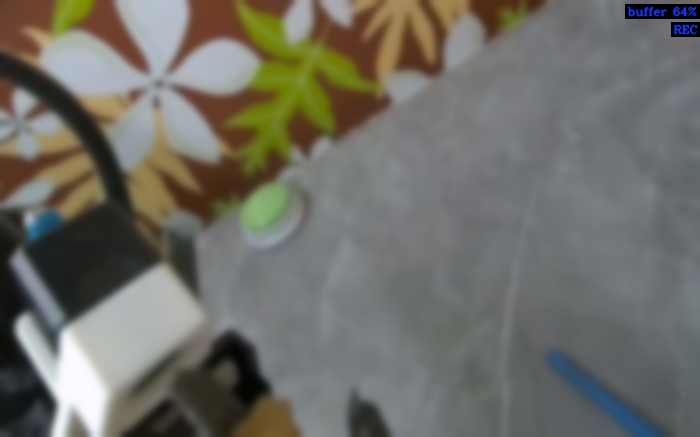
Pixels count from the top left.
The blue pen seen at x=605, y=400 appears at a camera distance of thirty-eight centimetres.
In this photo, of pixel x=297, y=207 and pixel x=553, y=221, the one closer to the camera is pixel x=553, y=221.
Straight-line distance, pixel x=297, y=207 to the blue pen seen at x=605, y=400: thirty-six centimetres.
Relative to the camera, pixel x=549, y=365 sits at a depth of forty-two centimetres.
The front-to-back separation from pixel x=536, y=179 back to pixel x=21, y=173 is nine centimetres.
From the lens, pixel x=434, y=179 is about fifty-seven centimetres away.
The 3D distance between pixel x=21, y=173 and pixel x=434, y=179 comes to fifty-three centimetres.
